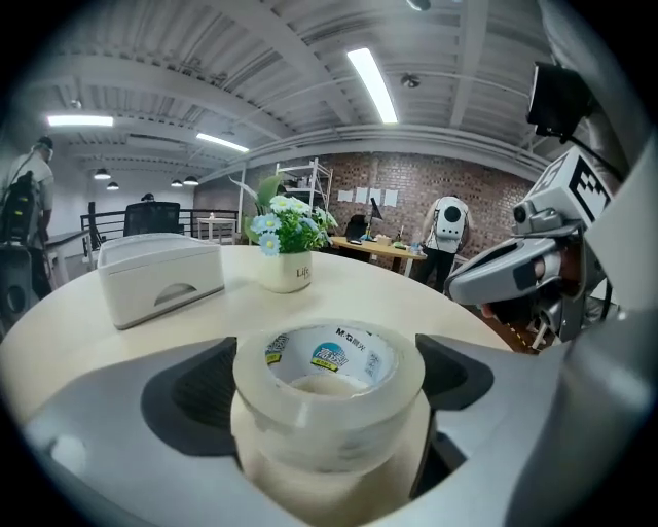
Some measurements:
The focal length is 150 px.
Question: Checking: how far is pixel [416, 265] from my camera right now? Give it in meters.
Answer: 2.02 metres

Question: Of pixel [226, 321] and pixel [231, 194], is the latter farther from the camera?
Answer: yes

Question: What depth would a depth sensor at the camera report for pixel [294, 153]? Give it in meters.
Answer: 3.10 metres

